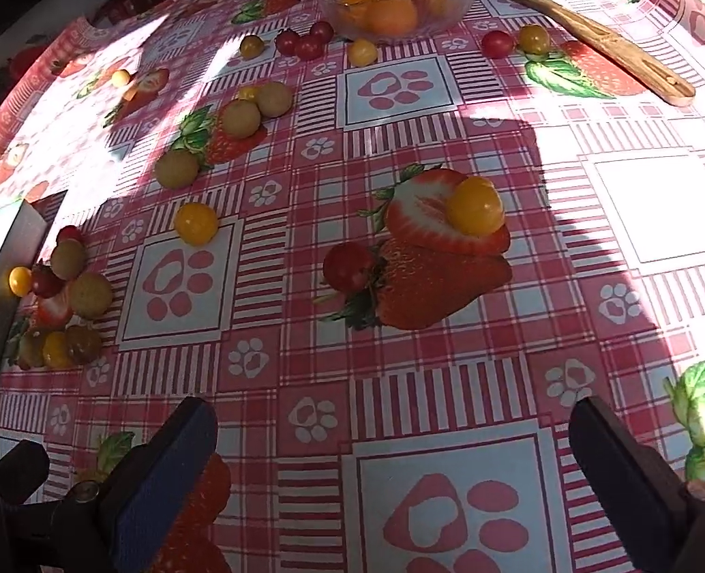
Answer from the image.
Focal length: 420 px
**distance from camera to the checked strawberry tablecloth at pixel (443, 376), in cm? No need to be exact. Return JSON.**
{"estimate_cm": 15}

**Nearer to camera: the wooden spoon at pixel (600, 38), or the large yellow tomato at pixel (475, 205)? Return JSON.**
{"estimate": "large yellow tomato"}

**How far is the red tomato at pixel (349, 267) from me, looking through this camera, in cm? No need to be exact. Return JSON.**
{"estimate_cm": 16}

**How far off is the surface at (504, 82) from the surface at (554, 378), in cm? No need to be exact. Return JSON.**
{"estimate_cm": 18}

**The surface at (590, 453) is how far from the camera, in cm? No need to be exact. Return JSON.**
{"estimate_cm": 8}

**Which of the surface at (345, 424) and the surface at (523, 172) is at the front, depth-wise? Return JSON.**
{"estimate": "surface at (345, 424)"}

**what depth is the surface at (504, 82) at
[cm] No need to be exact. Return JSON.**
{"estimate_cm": 22}

